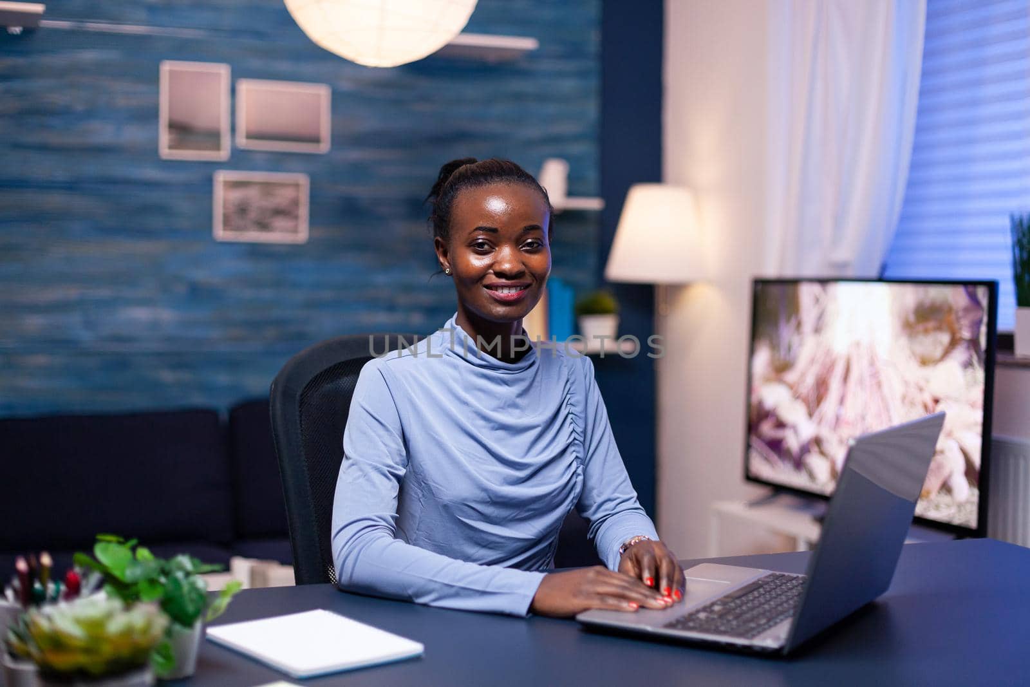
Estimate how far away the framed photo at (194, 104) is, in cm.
357.0
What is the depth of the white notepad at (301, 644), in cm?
108.3
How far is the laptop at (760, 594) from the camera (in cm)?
113.4
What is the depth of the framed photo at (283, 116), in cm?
367.4
